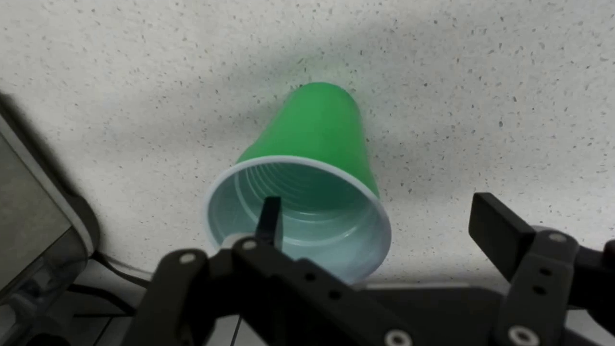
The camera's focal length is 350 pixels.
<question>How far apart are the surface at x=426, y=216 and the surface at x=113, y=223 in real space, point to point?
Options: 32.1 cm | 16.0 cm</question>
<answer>32.1 cm</answer>
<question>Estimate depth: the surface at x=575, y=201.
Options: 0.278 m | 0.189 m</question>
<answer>0.278 m</answer>
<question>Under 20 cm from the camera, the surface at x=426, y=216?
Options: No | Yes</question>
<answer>No</answer>
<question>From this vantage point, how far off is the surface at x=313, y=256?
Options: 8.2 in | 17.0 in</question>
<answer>8.2 in</answer>
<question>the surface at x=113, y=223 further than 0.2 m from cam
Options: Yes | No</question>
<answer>Yes</answer>
